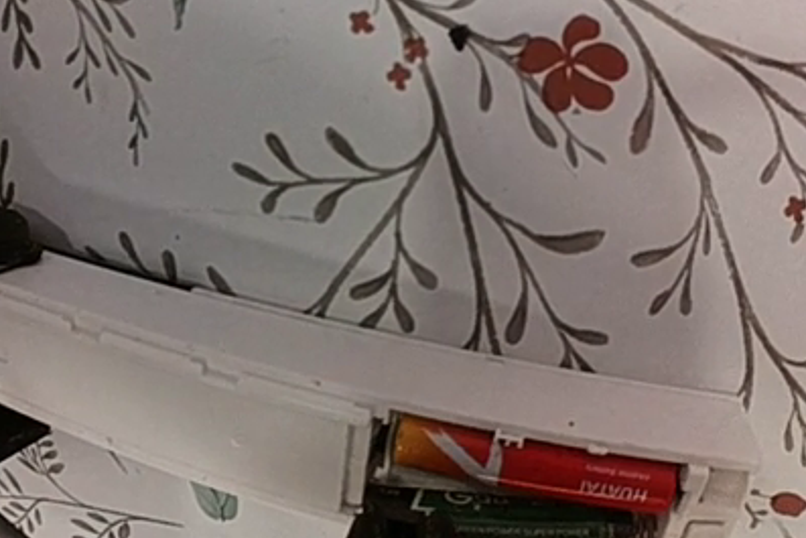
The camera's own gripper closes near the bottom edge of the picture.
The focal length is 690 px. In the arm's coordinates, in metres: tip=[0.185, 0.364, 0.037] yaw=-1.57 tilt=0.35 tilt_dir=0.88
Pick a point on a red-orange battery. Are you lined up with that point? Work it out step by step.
Red-orange battery: at (543, 469)
Where the gripper would land: (412, 507)
Offset right in the image ≈ 0.020 m
Offset up in the image ≈ 0.009 m
Image right, in the arm's axes = (cos(yaw), sin(yaw)) = (cos(-1.57), sin(-1.57)) = (0.001, -1.000)
Image up, in the arm's axes = (-sin(yaw), cos(yaw)) = (1.000, 0.001)
Move = offset right × image right + offset up × image up = 0.020 × (0.001, -1.000) + 0.009 × (1.000, 0.001) = (0.009, -0.020) m
New position = tip + move = (0.185, 0.364) + (0.009, -0.020) = (0.194, 0.344) m
Distance to move = √(0.009² + (-0.020)²) = 0.022 m
Lined up (within 0.02 m)? 0.022 ≥ 0.02, so no
